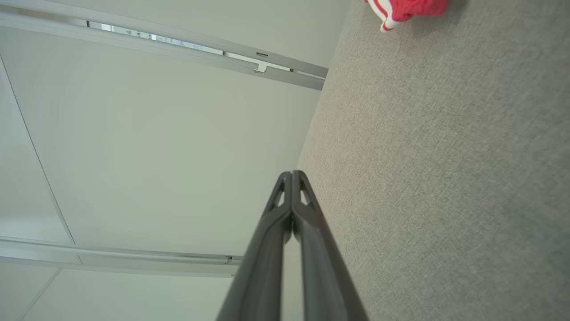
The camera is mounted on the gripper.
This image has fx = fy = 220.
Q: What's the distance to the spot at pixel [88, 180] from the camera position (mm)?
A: The spot at pixel [88, 180] sits about 883mm away.
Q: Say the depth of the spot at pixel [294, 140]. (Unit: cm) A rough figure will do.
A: Depth: 85cm.
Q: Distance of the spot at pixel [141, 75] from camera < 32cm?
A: Nope.
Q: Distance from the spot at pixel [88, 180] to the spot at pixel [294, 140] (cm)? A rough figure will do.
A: About 86cm.
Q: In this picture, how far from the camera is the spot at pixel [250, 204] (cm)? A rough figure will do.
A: 101cm.
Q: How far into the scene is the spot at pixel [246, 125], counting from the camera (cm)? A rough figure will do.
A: 80cm.
